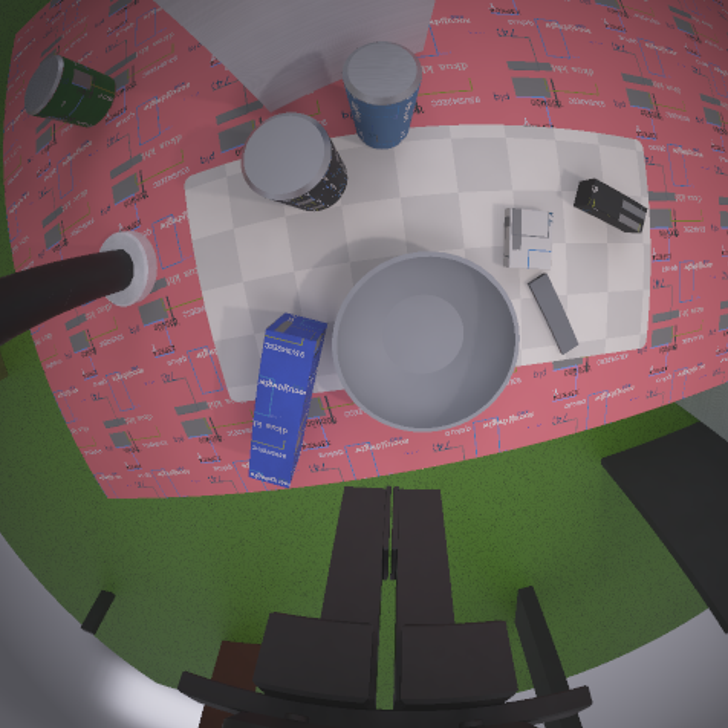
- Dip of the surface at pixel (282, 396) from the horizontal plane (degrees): 0°
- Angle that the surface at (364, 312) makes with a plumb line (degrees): 51°
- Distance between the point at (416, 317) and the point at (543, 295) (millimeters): 142 millimeters
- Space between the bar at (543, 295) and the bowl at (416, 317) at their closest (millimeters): 52 millimeters
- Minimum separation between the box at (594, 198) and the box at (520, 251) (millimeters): 36 millimeters
